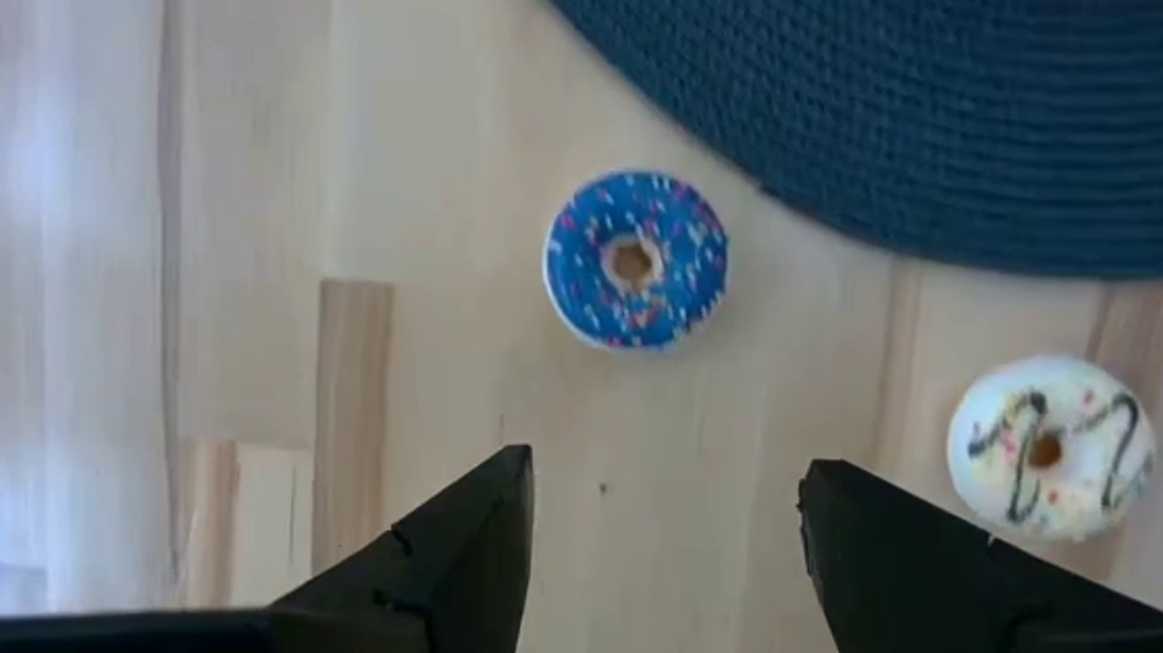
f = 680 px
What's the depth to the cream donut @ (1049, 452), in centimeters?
17 cm.
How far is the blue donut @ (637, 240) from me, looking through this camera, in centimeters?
17 cm.
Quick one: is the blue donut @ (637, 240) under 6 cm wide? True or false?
True.
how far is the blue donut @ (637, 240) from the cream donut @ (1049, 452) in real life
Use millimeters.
120 mm.
